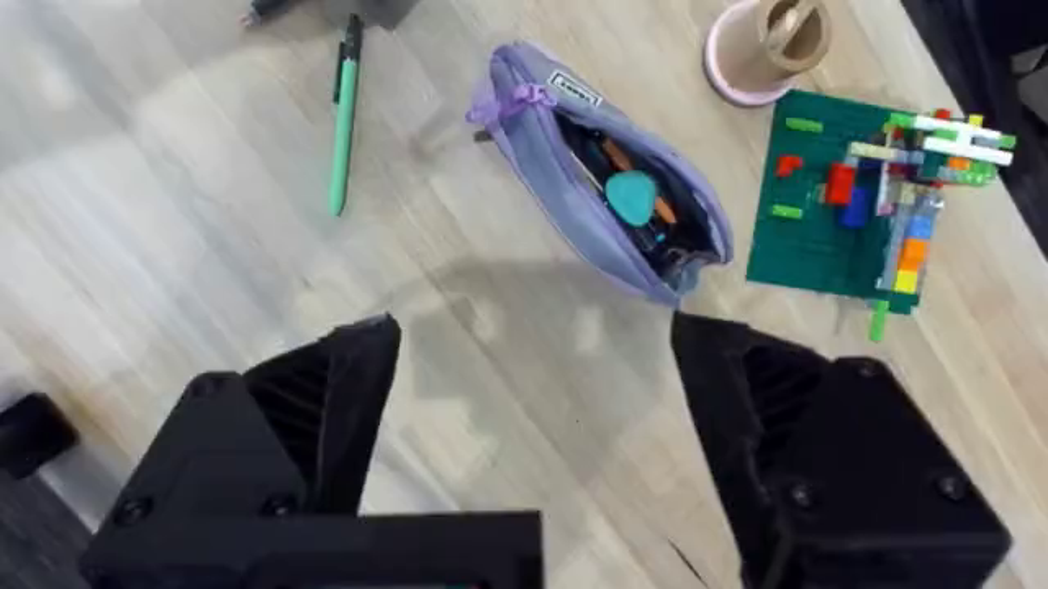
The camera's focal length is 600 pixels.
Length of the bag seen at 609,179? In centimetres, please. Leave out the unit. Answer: 21.5
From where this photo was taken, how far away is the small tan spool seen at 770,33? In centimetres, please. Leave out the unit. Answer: 41.1
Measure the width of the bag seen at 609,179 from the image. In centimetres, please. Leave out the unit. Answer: 8.0
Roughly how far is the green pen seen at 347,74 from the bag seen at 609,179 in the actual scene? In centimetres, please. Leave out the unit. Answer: 20.6
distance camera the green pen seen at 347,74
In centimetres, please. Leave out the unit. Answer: 43.8
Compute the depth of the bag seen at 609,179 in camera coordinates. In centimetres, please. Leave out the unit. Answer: 43.8
